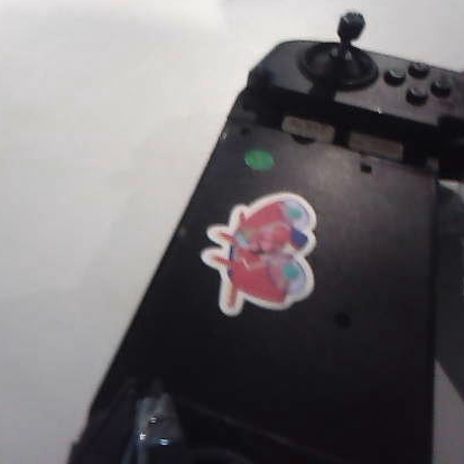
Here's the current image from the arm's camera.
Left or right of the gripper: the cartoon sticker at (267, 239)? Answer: right
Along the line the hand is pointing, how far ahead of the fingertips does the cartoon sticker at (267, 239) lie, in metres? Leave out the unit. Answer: 0.069
